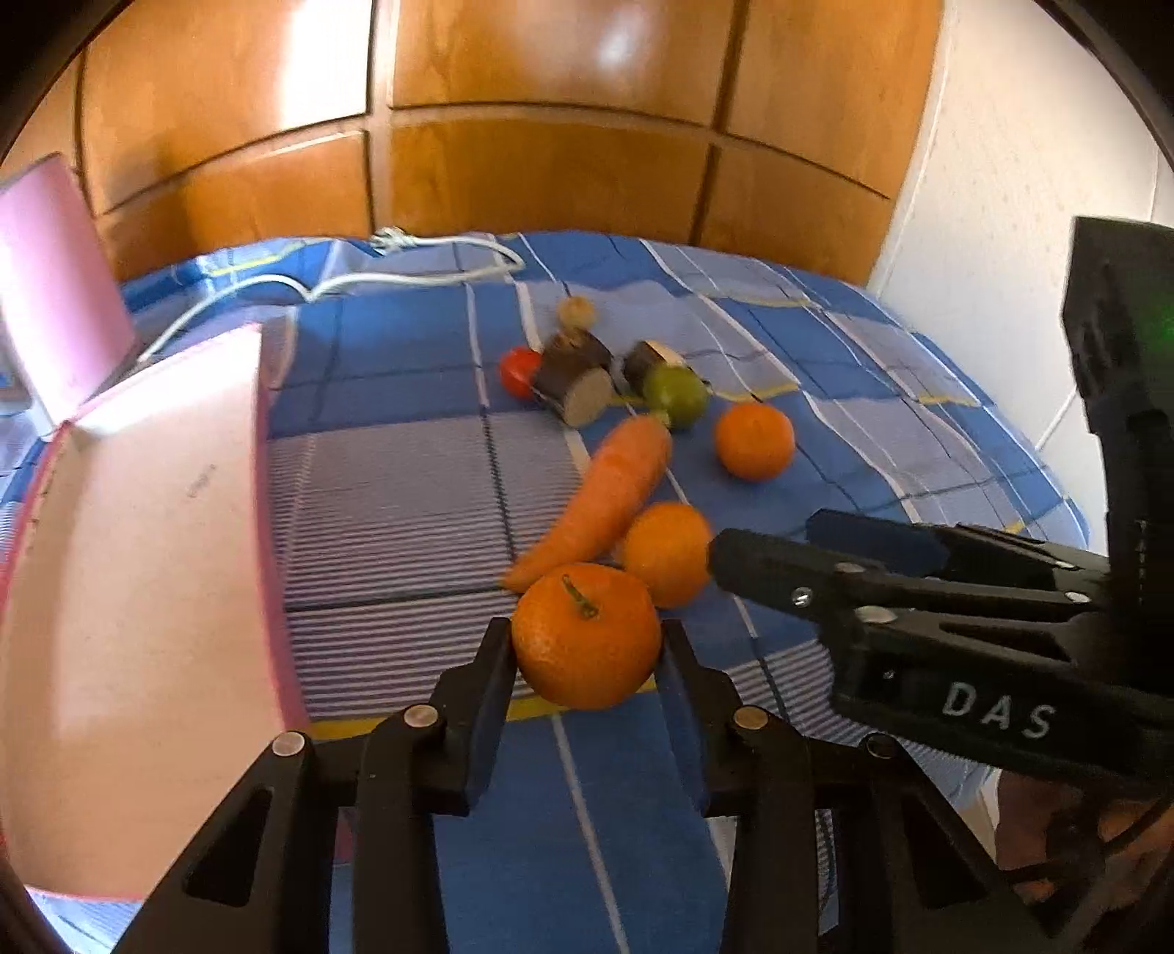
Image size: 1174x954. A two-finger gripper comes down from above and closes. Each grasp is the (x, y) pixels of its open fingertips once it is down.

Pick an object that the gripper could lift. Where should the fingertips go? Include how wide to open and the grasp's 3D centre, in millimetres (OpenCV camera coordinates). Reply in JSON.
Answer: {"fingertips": [[693, 423], [803, 482]], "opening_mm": 63, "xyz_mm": [83, -30, 215]}

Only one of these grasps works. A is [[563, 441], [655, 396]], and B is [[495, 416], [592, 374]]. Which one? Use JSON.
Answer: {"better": "B", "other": "slips"}

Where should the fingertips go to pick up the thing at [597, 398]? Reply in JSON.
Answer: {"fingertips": [[487, 374], [611, 418]]}

